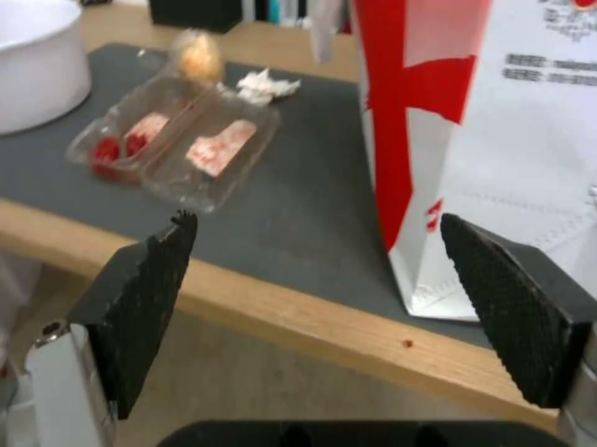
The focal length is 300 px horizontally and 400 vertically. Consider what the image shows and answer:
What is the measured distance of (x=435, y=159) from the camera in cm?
21.5

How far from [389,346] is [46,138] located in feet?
1.676

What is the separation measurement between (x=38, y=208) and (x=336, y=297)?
360 mm

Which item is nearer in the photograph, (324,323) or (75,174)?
(324,323)

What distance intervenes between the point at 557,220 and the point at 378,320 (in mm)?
143

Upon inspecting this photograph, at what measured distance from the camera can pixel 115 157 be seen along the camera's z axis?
386 millimetres

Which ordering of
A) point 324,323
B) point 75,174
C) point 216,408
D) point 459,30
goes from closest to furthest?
point 459,30 < point 324,323 < point 75,174 < point 216,408

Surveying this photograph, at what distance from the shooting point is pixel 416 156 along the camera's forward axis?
0.740 feet

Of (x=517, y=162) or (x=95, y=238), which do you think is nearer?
(x=517, y=162)

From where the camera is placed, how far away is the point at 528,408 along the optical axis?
229 millimetres

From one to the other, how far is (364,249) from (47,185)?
1.298 ft

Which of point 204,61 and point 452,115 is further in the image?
point 204,61

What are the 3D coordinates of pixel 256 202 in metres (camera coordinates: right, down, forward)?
(-0.053, -0.021, 0.362)

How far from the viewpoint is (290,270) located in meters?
0.301

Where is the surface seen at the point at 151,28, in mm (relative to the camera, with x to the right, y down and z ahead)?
(-374, -371, 753)

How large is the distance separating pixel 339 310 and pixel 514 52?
0.190 metres

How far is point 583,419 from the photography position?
0.231 ft

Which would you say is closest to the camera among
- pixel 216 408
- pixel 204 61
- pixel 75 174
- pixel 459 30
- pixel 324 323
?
pixel 459 30

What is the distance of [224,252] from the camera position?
0.314 m

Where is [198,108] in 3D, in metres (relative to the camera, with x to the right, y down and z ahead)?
(-0.157, -0.136, 0.464)

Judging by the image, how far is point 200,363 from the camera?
1.141 meters

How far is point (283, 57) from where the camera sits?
664 mm

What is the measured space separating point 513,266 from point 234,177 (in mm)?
338
